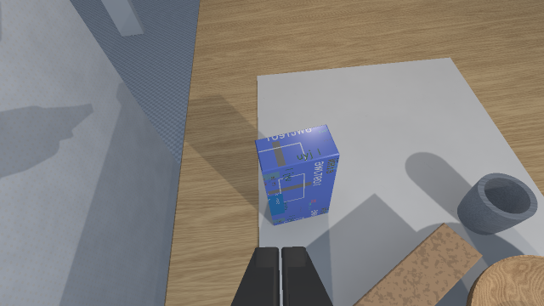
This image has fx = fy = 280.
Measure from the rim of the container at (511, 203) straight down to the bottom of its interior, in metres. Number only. 0.041
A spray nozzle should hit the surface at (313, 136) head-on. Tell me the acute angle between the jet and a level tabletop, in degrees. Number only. 90
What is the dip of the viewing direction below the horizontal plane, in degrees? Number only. 54
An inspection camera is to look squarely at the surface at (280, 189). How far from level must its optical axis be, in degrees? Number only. 0
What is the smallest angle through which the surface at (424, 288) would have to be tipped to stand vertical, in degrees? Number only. 90
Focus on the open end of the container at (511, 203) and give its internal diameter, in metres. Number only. 0.032
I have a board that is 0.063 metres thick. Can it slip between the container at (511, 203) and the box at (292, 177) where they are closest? yes
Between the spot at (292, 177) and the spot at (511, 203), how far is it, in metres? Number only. 0.193
